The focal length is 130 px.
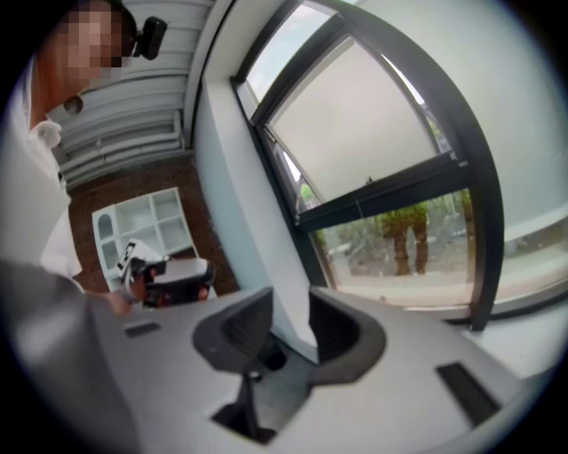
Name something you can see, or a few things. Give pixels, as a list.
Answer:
- white shelf [145, 222]

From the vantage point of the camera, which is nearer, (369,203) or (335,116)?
(369,203)

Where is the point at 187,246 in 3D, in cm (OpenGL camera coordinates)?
(-105.9, -26.1, -123.0)

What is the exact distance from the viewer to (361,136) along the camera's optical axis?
2.001ft

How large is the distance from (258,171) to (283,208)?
0.30m

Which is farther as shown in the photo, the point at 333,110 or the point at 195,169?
the point at 195,169

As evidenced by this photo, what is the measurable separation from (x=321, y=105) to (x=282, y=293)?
44.63 inches

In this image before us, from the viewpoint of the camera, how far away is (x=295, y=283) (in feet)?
2.60

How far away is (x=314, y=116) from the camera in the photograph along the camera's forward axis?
0.69 metres

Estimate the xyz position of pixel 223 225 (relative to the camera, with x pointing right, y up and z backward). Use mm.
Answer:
(-586, -28, -1167)

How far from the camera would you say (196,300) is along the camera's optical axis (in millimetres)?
150

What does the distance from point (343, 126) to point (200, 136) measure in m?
1.37

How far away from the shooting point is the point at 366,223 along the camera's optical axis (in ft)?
2.50

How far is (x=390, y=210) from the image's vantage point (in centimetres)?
42.9

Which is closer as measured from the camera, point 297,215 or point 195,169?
point 297,215

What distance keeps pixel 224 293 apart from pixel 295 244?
1.31 m

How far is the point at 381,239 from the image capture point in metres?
0.73

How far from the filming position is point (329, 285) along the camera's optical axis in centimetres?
91.8
